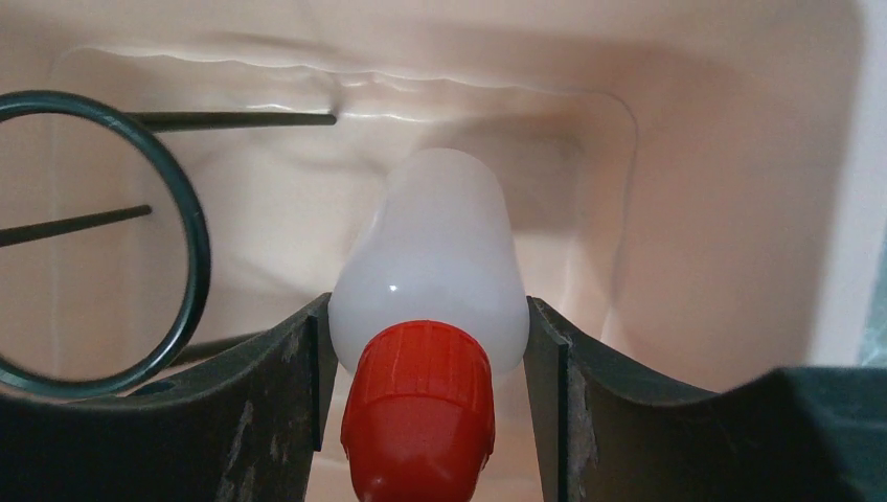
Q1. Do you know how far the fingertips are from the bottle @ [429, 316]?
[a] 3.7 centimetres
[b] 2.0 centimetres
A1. a

